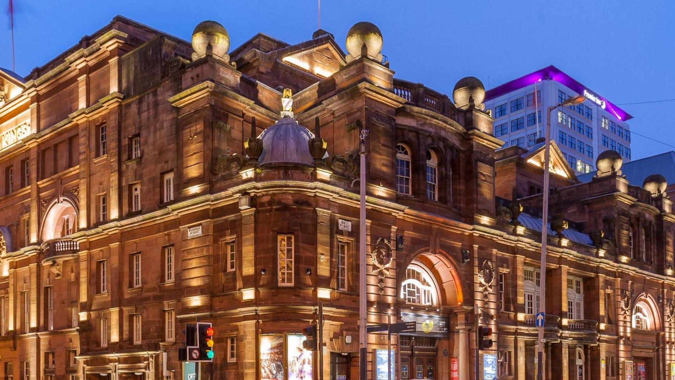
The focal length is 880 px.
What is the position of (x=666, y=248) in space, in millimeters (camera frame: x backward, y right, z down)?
(-64270, 24323, 4296)

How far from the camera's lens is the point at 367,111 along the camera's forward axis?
39.2m

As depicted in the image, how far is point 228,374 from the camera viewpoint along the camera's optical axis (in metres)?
36.8

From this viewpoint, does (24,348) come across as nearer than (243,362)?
No

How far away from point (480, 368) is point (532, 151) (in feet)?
84.5

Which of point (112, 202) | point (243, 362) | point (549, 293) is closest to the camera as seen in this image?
point (243, 362)

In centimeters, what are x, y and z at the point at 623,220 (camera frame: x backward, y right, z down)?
(-5963, 1958, 211)

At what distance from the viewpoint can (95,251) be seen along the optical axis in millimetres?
44565

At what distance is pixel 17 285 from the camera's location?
1966 inches

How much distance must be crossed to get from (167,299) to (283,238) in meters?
7.63

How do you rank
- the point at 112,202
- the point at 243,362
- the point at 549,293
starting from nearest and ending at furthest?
the point at 243,362
the point at 112,202
the point at 549,293

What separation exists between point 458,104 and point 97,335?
22.1 meters

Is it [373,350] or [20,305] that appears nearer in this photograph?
[373,350]

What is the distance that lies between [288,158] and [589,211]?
30.0 meters

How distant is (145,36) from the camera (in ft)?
152

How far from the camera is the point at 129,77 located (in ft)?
144

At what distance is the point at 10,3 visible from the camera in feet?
176

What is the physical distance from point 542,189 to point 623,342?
12585 mm

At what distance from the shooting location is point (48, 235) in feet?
159

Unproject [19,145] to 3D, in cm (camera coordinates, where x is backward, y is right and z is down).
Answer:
(-5096, -1834, -258)

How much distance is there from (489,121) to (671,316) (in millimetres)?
27646

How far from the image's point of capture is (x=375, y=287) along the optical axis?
127 feet
